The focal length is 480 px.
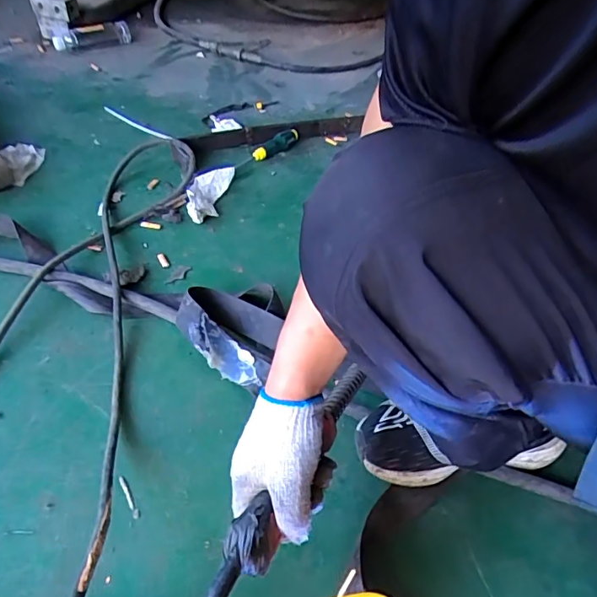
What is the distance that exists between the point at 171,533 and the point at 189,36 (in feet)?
4.63

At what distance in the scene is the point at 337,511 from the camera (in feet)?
1.87

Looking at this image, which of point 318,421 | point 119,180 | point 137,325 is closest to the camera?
point 318,421

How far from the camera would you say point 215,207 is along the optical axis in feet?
3.05

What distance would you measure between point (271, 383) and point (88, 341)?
15.19 inches

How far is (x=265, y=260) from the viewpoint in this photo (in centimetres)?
84.3

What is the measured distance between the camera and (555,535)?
0.58m

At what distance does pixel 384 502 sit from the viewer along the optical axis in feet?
1.89

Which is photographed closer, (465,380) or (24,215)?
(465,380)

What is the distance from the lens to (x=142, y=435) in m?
0.61

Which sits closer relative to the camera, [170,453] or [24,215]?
[170,453]

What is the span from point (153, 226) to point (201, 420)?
1.320ft

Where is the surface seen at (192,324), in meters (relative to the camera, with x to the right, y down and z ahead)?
(-0.150, 0.037, 0.685)

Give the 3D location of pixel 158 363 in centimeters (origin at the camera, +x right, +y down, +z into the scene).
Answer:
(-19.9, 9.2, 68.8)

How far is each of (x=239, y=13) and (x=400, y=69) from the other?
1.48 m

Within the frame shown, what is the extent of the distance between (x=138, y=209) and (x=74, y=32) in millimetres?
793

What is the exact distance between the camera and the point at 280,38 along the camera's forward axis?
1.46 metres

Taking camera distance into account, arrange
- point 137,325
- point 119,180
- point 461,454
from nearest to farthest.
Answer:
point 461,454 → point 137,325 → point 119,180

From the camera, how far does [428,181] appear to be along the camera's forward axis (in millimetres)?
255

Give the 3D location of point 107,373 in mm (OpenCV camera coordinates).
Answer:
(-266, 104, 672)

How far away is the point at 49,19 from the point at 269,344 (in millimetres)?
1241

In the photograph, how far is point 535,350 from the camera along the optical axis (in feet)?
0.99

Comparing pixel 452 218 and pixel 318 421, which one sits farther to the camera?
pixel 318 421
